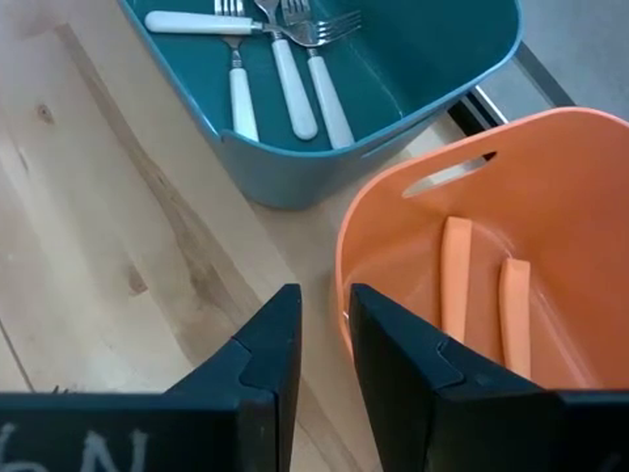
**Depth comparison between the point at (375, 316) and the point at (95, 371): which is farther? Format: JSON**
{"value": "point at (95, 371)"}

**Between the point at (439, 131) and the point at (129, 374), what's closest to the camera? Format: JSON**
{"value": "point at (129, 374)"}

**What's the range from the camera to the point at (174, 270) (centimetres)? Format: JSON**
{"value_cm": 28.3}

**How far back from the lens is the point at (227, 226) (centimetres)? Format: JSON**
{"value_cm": 29.8}

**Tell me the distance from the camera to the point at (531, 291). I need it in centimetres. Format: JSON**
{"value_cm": 31.2}

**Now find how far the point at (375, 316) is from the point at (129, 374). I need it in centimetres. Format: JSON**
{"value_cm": 22.4}

